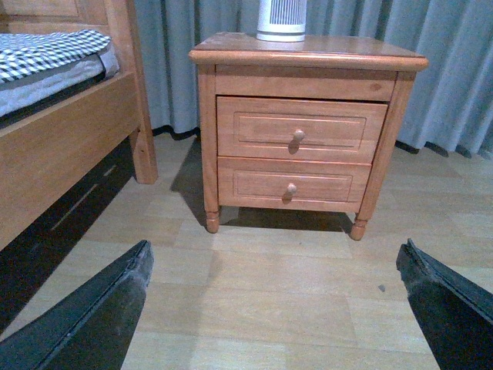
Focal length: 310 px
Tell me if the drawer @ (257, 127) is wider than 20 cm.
No.
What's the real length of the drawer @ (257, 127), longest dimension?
The longest side of the drawer @ (257, 127) is approximately 36 cm.
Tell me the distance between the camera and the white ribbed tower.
The white ribbed tower sits 71 cm from the camera.
